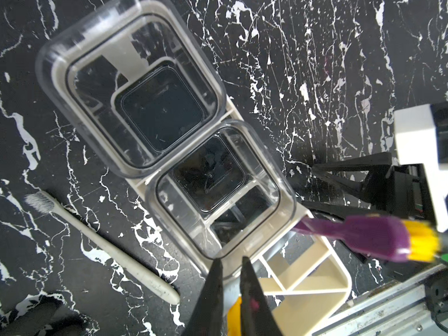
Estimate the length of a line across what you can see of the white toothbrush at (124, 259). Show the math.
Actual size ≈ 17.9 cm
Edges: (31, 194), (179, 298)
Apparent size = sqrt((179 - 31)^2 + (298 - 194)^2) = 181 px
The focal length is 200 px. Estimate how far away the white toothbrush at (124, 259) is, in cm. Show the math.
Distance from the camera = focal length * actual size / apparent size = 200 * 17.9 / 181 = 19.8 cm
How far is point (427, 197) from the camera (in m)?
0.163
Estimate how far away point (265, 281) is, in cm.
12.4
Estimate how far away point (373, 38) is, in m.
0.253
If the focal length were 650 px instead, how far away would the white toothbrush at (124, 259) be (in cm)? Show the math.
Distance from the camera = focal length * actual size / apparent size = 650 * 17.9 / 181 = 64.3 cm
